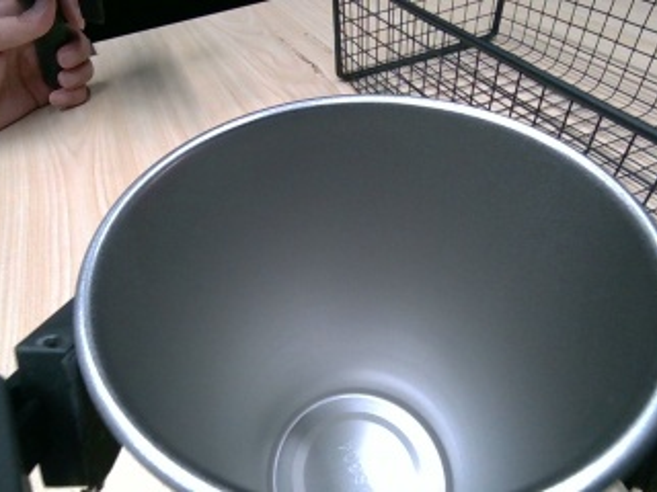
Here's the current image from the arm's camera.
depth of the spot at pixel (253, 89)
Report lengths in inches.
I'd estimate 13.8 in.
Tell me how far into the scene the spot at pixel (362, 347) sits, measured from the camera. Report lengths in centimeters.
About 11.6 cm from the camera.
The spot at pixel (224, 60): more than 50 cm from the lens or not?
No.
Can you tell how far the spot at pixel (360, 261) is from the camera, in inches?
4.1 in.
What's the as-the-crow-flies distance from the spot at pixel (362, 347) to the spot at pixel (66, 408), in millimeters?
I get 71 mm.
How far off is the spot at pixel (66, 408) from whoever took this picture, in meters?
Maybe 0.063 m.
